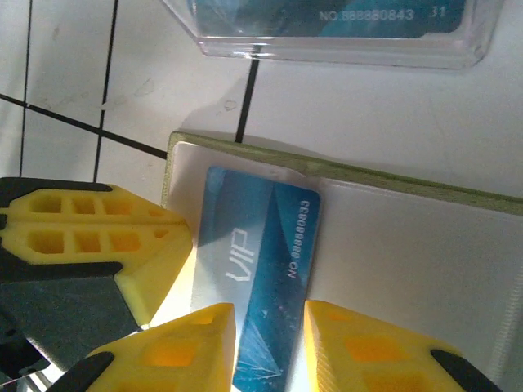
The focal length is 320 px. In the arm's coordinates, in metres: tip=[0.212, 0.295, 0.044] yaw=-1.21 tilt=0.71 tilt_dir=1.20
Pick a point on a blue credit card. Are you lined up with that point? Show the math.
Blue credit card: pixel (258, 228)
Spot straight below the gripper: (301, 297)
Gap right in the image ≈ -0.016 m
Gap up in the image ≈ 0.023 m
Image right, in the arm's axes = (cos(yaw), sin(yaw)) = (cos(-1.21), sin(-1.21)) = (0.353, -0.936)
Image up, in the arm's axes = (-sin(yaw), cos(yaw)) = (0.936, 0.353)
Move = gap right × image right + gap up × image up = -0.016 × (0.353, -0.936) + 0.023 × (0.936, 0.353) = (0.016, 0.023) m
Target = tip + move = (0.212, 0.295) + (0.016, 0.023) = (0.228, 0.318) m
Length of the move = √(0.016² + 0.023²) = 0.028 m
Lined up (within 0.02 m)? 0.028 ≥ 0.02, so no
